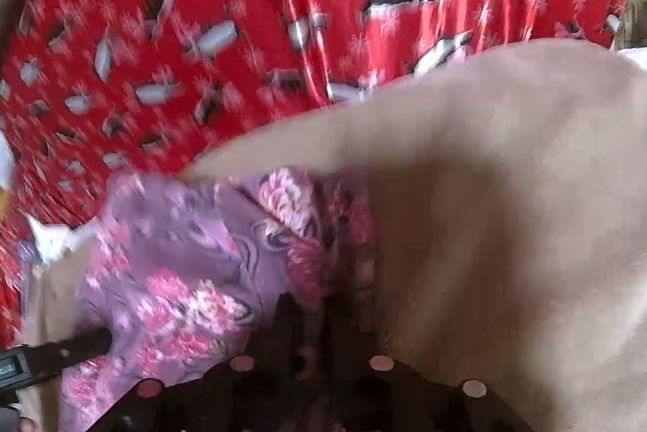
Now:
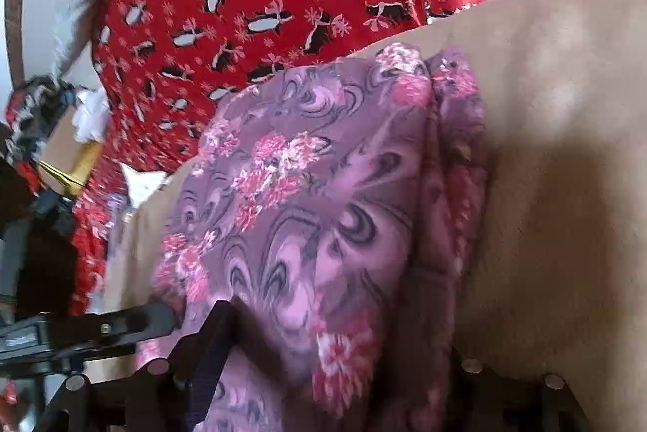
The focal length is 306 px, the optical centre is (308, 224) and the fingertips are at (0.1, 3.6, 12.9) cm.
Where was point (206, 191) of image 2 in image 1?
[109, 309]
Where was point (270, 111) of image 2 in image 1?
[157, 228]
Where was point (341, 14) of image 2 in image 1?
[232, 81]
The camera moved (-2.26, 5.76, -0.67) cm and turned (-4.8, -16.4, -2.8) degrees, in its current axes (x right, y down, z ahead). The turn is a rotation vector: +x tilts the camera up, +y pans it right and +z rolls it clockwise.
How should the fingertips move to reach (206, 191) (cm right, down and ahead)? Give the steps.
In image 1: (109, 309)
Lens distortion: too large to triangulate
Depth: about 19.4 cm
Right of the camera: about -6.7 cm
Down from the camera: about -2.2 cm
Offset = (right, down, depth) - fingertips = (-6.7, -2.2, 19.4) - (0.1, 3.6, 12.9) = (-6.8, -5.8, 6.5) cm
Would closing now pinch that exact spot? no
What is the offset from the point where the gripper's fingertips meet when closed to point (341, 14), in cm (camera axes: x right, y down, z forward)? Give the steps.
In image 1: (232, 81)
Lens distortion: too large to triangulate
Depth: about 24.3 cm
Right of the camera: about 3.2 cm
Down from the camera: about -20.3 cm
Offset = (right, down, depth) - fingertips = (3.2, -20.3, 24.3) - (0.1, 3.6, 12.9) = (3.1, -23.9, 11.4) cm
Would closing now pinch that exact spot? no
